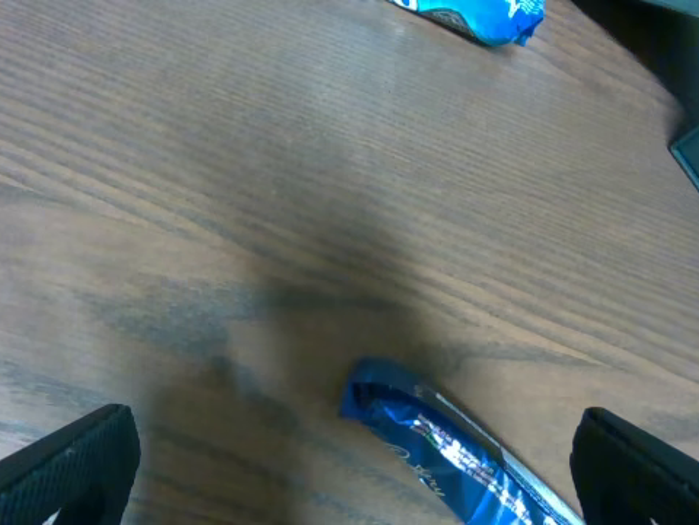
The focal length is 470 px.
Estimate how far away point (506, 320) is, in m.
0.225
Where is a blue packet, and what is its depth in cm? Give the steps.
Pixel: (465, 454)
Edge pixels: (430, 487), (482, 429)
Span in pixels = √((482 − 430)² + (487 − 429)²) = 78 px
Physical span ≈ 3.1 cm
Distance = focal length × physical span ÷ span in pixels = 470 × 3.1 ÷ 78 = 18.7 cm
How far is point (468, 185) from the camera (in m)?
0.250
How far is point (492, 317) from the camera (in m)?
0.224
